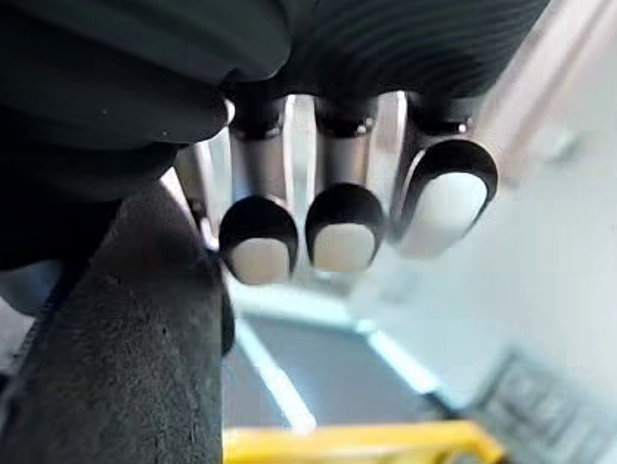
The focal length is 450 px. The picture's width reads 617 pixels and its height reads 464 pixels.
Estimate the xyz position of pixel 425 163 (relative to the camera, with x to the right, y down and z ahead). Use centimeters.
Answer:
(2.7, -1.6, 10.7)

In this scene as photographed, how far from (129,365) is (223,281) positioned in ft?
0.16

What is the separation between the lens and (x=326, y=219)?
0.12 meters

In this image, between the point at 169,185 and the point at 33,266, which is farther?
the point at 169,185

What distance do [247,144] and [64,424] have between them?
81 mm

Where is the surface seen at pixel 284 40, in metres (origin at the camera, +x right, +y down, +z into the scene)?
(-0.004, -0.027, 0.066)

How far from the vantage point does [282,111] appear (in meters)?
0.11

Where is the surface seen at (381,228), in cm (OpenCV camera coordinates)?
(1.9, -0.1, 11.8)

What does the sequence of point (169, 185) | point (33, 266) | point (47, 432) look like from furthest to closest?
point (169, 185) > point (33, 266) > point (47, 432)

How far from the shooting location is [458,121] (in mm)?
107

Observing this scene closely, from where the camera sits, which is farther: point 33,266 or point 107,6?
point 33,266

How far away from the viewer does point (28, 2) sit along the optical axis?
44 mm

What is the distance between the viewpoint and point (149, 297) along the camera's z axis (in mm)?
74

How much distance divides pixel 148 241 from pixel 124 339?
0.080 ft

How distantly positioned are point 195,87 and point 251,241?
0.159ft

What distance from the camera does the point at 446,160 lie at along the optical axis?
10.3cm

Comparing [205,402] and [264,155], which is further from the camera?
[264,155]

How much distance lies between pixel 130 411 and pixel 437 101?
0.08 meters

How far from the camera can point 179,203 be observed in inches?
4.21

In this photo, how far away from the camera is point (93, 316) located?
61mm

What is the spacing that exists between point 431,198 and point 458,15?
4.4 centimetres

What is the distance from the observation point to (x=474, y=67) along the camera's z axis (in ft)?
0.28

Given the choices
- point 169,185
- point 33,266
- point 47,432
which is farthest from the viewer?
point 169,185
